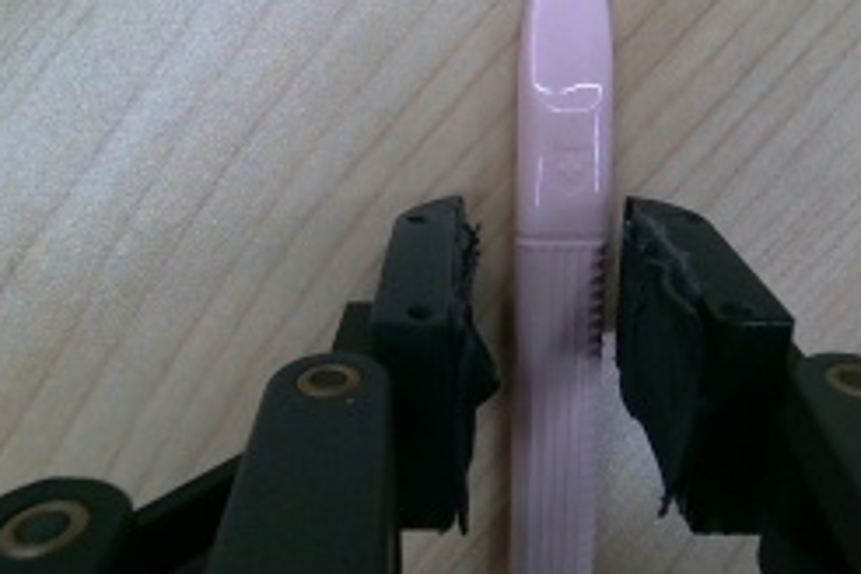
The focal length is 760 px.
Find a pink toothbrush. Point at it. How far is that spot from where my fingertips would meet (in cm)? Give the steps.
Where the fingertips would meet: pixel (537, 265), depth ≈ 11.2 cm
Pink toothbrush: pixel (561, 166), depth ≈ 8.9 cm
Forward = object depth − fingertip depth = 8.9 − 11.2 = -2.3 cm
Right of the fingertips ≈ 0.1 cm
Down from the fingertips ≈ -1.2 cm
Straight-line distance = √(forward² + right² + down²) = √((-2.3)² + 0.1² + (-1.2)²) = 2.6 cm
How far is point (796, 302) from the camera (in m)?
0.114
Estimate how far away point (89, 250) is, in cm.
10.3
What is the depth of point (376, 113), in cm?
10.3
